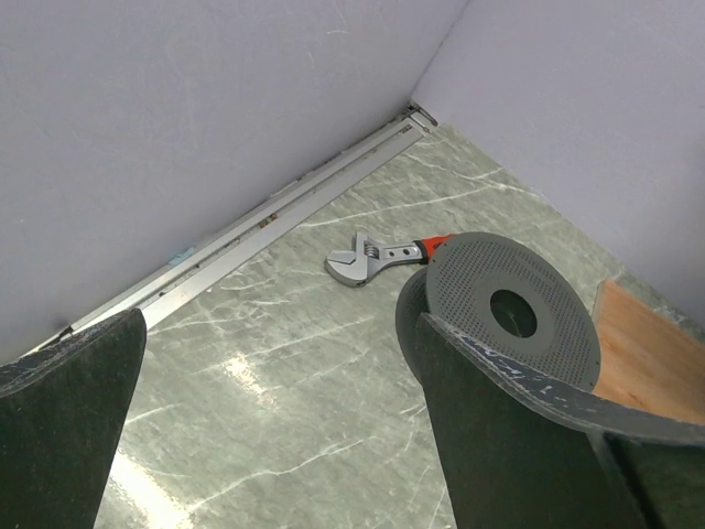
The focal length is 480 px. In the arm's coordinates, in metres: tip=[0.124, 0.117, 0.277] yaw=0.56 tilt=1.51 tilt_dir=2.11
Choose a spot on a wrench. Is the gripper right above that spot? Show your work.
Wrench: pixel (356, 265)
Where the gripper would land: (176, 486)
Offset right in the picture ≈ 0.155 m
Offset up in the picture ≈ 0.230 m
Picture right, in the arm's axes = (cos(yaw), sin(yaw)) = (cos(0.56), sin(0.56)) = (0.847, 0.531)
Picture up, in the arm's axes = (-sin(yaw), cos(yaw)) = (-0.531, 0.847)
Move = offset right · picture right + offset up · picture up = 0.155 · (0.847, 0.531) + 0.230 · (-0.531, 0.847) = (0.009, 0.277) m
Target = tip + move = (0.124, 0.117) + (0.009, 0.277) = (0.133, 0.394) m
Distance to move = √(0.009² + 0.277²) = 0.277 m
Lined up (within 0.02 m)? 0.277 ≥ 0.02, so no
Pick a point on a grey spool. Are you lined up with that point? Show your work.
Grey spool: pixel (499, 292)
Where the gripper would land: (176, 486)
Offset right in the picture ≈ 0.292 m
Offset up in the picture ≈ 0.192 m
Picture right, in the arm's axes = (cos(yaw), sin(yaw)) = (cos(0.56), sin(0.56)) = (0.847, 0.531)
Picture up, in the arm's axes = (-sin(yaw), cos(yaw)) = (-0.531, 0.847)
Move = offset right · picture right + offset up · picture up = 0.292 · (0.847, 0.531) + 0.192 · (-0.531, 0.847) = (0.145, 0.318) m
Target = tip + move = (0.124, 0.117) + (0.145, 0.318) = (0.269, 0.435) m
Distance to move = √(0.145² + 0.318²) = 0.349 m
Lined up (within 0.02 m)? 0.349 ≥ 0.02, so no
